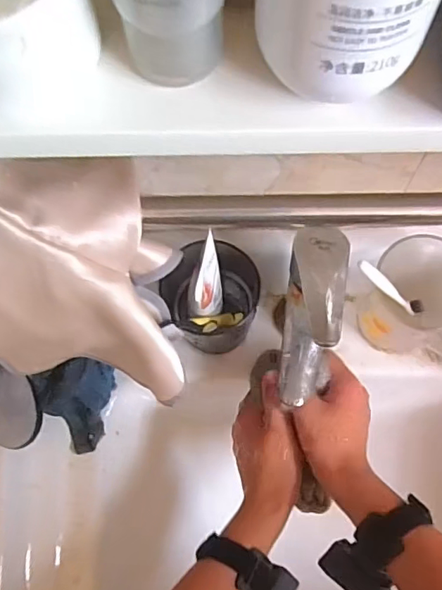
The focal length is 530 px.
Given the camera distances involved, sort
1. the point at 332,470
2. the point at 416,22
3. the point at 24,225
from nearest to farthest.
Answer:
1. the point at 416,22
2. the point at 24,225
3. the point at 332,470

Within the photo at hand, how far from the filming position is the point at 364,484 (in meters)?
0.40

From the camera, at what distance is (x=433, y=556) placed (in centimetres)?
34.9

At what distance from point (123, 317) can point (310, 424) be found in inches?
8.34

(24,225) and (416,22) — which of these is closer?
(416,22)

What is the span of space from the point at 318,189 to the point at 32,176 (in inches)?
9.53

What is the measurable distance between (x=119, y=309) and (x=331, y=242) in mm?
186

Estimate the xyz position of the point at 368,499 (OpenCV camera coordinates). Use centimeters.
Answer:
(11.7, 16.3, 39.4)

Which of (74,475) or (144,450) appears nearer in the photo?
(74,475)

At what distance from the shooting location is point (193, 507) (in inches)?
22.30

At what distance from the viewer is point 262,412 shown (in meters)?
0.47

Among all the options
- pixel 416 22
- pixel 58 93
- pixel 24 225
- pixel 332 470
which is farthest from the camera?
pixel 332 470

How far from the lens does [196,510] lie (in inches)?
22.33

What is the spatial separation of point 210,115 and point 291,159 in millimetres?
208

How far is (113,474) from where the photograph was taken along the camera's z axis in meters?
0.52

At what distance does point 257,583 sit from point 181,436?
0.679ft

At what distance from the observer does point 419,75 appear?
0.21 meters

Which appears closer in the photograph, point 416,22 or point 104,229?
point 416,22

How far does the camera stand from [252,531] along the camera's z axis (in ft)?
1.39

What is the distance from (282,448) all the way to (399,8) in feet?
1.17

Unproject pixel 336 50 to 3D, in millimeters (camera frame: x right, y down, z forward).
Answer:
(37, -76, 180)

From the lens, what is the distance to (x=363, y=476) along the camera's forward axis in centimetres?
41.3

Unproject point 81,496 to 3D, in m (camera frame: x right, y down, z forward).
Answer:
(-0.137, 0.199, 0.497)
